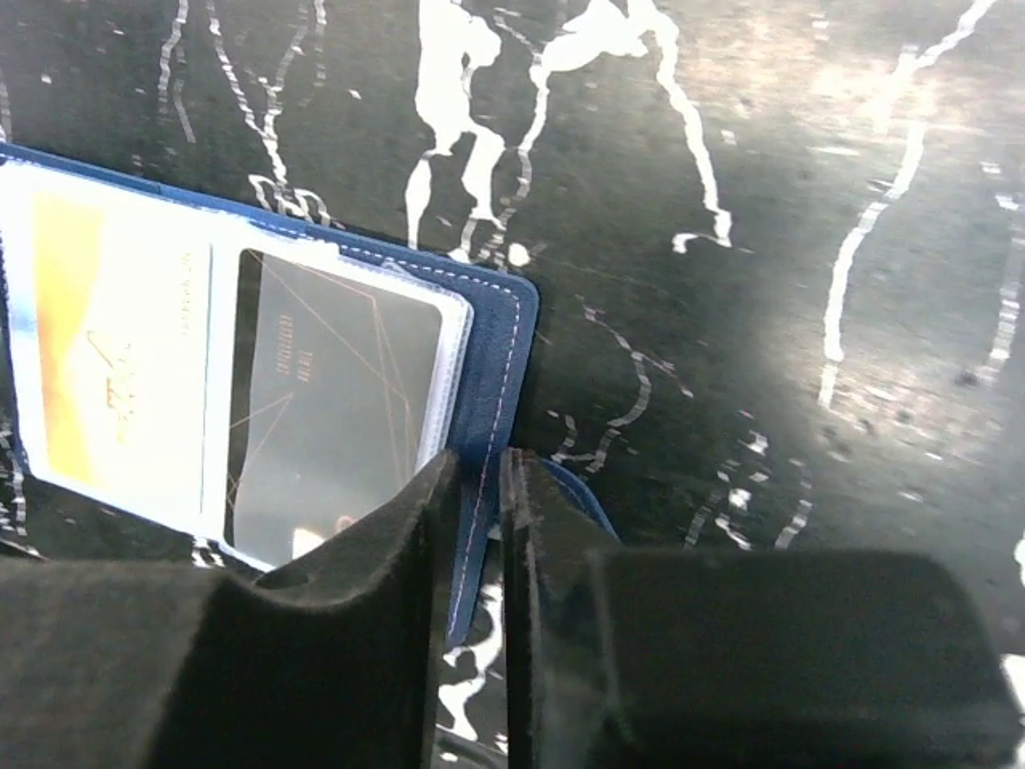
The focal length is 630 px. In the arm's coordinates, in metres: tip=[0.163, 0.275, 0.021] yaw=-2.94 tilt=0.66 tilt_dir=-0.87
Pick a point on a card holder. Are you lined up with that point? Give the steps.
Card holder: at (503, 300)
Going straight down, the gripper lands at: (486, 454)
Gap right in the image ~ 0.003 m
Gap up in the image ~ 0.037 m
Image right, in the arm's axes = (cos(yaw), sin(yaw)) = (cos(-2.94), sin(-2.94)) = (-0.980, -0.200)
Image up, in the arm's axes = (-sin(yaw), cos(yaw)) = (0.200, -0.980)
Move = gap right * image right + gap up * image up = 0.003 * (-0.980, -0.200) + 0.037 * (0.200, -0.980) = (0.004, -0.037) m
Goal = tip + move = (0.163, 0.275) + (0.004, -0.037) = (0.167, 0.238) m
Length of the move = sqrt(0.004**2 + (-0.037)**2) = 0.037 m
Lined up (within 0.02 m)? 0.037 >= 0.02, so no
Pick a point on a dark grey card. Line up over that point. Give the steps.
Dark grey card: at (337, 353)
Going straight down, the gripper lands at: (486, 454)
Gap right in the image ~ -0.038 m
Gap up in the image ~ 0.022 m
Image right, in the arm's axes = (cos(yaw), sin(yaw)) = (cos(-2.94), sin(-2.94)) = (-0.980, -0.200)
Image up, in the arm's axes = (-sin(yaw), cos(yaw)) = (0.200, -0.980)
Move = gap right * image right + gap up * image up = -0.038 * (-0.980, -0.200) + 0.022 * (0.200, -0.980) = (0.042, -0.014) m
Goal = tip + move = (0.163, 0.275) + (0.042, -0.014) = (0.205, 0.261) m
Length of the move = sqrt(0.042**2 + (-0.014)**2) = 0.044 m
Lined up before moving (within 0.02 m)? 0.044 >= 0.02, so no
